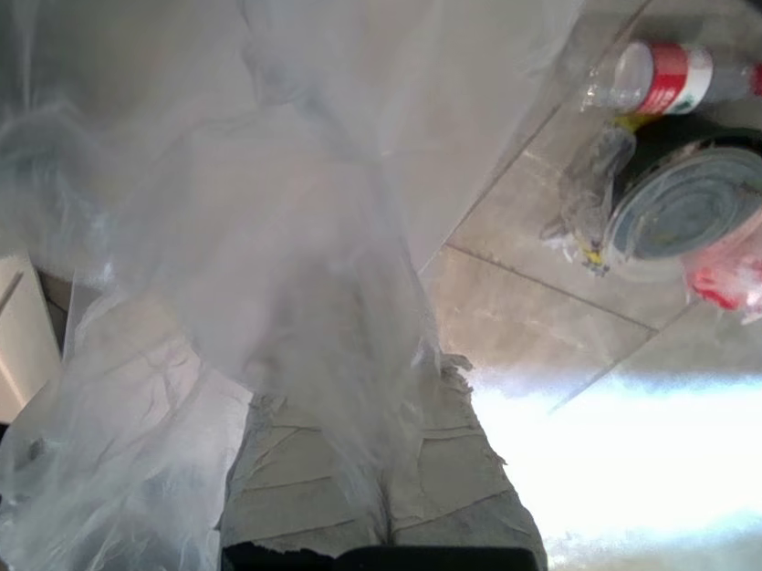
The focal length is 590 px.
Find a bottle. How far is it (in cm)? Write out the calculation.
Location: (664, 77)
Edges: (686, 112), (689, 46)
Apparent span = √((689 - 686)² + (112 - 46)²) = 66 px
Real span ≈ 6.2 cm
Distance = focal length × real span / apparent span = 590 × 6.2 / 66 = 55.4 cm
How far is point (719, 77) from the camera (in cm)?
57.8
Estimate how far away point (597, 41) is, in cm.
56.0
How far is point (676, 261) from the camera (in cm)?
73.5
